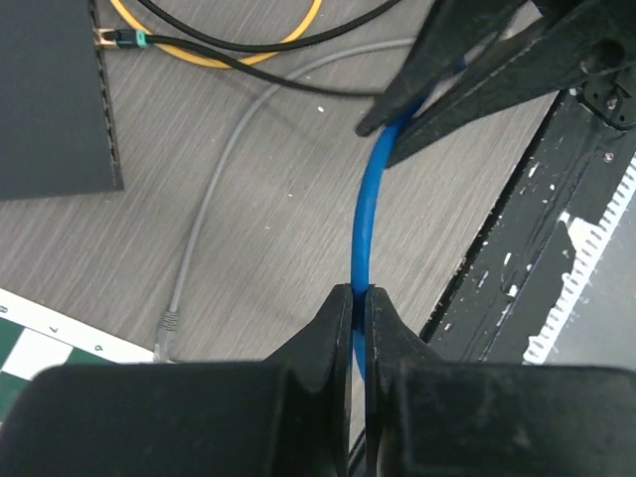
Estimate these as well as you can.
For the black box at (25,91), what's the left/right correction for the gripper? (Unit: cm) 23.9 cm left.
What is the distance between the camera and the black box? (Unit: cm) ~30.5 cm.
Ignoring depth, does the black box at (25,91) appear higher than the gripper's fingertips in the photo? Yes.
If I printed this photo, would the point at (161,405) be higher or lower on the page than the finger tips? Lower.
